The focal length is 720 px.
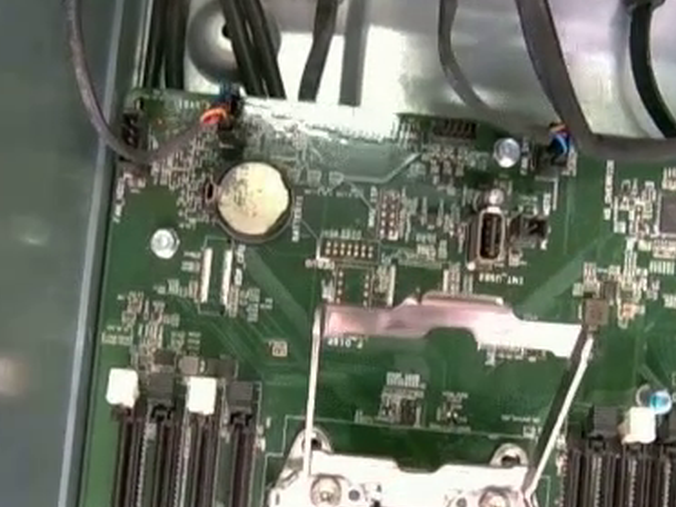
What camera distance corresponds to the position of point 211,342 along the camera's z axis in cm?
20.1

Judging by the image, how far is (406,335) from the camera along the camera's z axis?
202mm

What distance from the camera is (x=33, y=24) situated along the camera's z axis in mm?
156

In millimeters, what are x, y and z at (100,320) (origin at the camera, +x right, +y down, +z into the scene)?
(-66, 19, 202)

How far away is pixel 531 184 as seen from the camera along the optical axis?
0.209m

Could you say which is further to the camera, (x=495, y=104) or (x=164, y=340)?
(x=495, y=104)

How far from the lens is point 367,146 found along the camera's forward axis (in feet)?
0.687

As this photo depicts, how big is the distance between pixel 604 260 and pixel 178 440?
0.427 ft

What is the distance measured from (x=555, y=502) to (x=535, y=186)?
9.0 centimetres

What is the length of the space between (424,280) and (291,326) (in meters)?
0.040

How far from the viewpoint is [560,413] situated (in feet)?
0.653

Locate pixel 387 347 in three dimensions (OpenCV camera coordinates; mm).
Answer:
(14, 27, 202)

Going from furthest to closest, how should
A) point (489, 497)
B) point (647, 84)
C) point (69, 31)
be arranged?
point (647, 84), point (489, 497), point (69, 31)

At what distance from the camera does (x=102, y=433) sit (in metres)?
0.196

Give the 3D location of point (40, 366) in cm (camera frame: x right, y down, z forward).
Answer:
(-7.1, 2.7, 17.1)

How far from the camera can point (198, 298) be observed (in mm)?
202

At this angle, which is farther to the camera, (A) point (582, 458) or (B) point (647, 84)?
(B) point (647, 84)

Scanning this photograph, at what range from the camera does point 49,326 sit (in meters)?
0.176

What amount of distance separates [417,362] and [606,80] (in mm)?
108

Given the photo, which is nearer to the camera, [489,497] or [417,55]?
[489,497]

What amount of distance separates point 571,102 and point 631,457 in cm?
9.8

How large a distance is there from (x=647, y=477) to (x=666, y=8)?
5.73 inches

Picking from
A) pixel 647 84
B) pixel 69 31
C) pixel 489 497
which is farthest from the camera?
pixel 647 84
